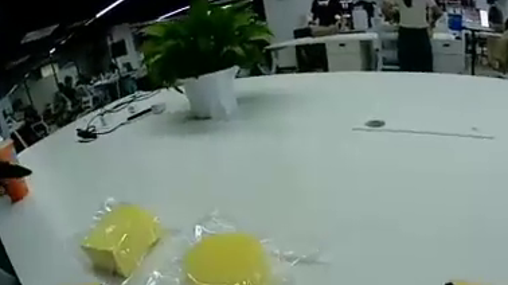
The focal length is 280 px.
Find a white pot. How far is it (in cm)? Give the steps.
Position in the image: (210, 92)
Endpoints: (189, 103), (234, 91)
Size in the image = sqrt((234 - 189)^2 + (103 - 91)^2) = 47 px
Real size: about 12.8 cm
Depth = focal length * real size / size in the image = 280 * 12.8 / 47 = 76.3 cm
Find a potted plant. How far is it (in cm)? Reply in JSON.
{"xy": [198, 51], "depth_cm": 66.6}
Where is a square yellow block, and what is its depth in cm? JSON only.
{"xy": [127, 233], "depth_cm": 30.2}
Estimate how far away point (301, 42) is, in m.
3.273
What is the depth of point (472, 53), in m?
2.551
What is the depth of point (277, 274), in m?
0.263
